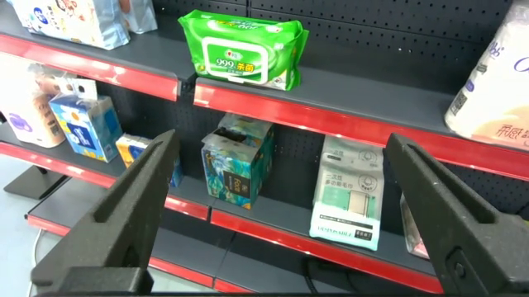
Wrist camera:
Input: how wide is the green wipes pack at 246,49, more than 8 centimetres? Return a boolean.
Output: true
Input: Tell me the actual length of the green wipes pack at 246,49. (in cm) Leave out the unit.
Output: 18.7
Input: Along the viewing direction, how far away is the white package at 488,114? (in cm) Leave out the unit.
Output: 38.3
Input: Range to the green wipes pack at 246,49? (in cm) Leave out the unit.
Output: 42.4
